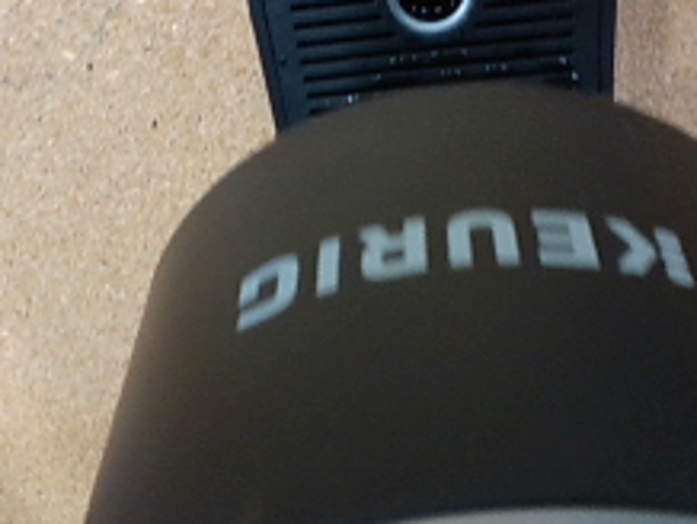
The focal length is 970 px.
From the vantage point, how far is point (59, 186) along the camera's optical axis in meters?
0.401

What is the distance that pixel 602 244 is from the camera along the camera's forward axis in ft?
0.382

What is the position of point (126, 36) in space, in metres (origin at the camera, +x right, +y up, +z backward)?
(-0.080, 0.082, -0.358)

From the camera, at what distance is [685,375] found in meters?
0.101

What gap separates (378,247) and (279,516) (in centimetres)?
3.7

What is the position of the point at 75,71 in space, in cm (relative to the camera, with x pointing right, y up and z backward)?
(-10.1, 7.1, -36.8)

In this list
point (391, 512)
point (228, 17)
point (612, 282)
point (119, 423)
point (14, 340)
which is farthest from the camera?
point (14, 340)

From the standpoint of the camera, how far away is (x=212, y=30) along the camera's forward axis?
35.6 cm

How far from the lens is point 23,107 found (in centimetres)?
37.8

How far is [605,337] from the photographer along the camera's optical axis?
0.103 m

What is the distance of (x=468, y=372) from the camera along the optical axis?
0.100m

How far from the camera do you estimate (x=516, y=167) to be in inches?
5.01

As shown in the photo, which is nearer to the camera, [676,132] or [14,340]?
[676,132]

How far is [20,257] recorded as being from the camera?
0.423 meters

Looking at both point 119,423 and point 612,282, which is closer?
point 612,282

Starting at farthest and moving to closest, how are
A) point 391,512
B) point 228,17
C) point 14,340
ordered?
point 14,340, point 228,17, point 391,512

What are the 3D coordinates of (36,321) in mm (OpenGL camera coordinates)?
(-139, -26, -446)

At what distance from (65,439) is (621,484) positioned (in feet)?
1.453

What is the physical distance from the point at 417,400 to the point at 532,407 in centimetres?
1.2

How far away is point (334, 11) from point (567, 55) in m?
0.080

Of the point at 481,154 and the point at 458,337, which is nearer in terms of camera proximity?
the point at 458,337

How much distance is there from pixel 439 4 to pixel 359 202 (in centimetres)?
20.7
